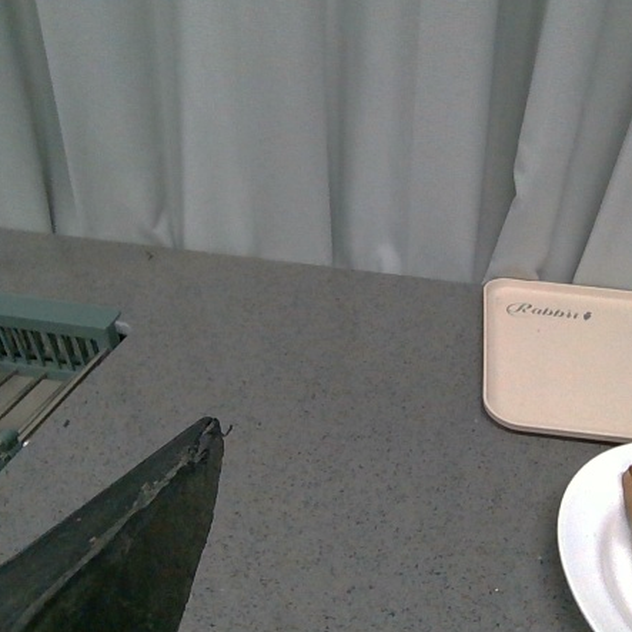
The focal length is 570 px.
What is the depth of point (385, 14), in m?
0.568
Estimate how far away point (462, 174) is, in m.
0.639
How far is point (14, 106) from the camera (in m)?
0.681
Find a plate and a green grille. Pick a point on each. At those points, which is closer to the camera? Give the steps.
Plate: pixel (594, 542), depth ≈ 38.0 cm
Green grille: pixel (23, 348), depth ≈ 61.5 cm
Depths: 38.0 < 61.5
Closer: plate
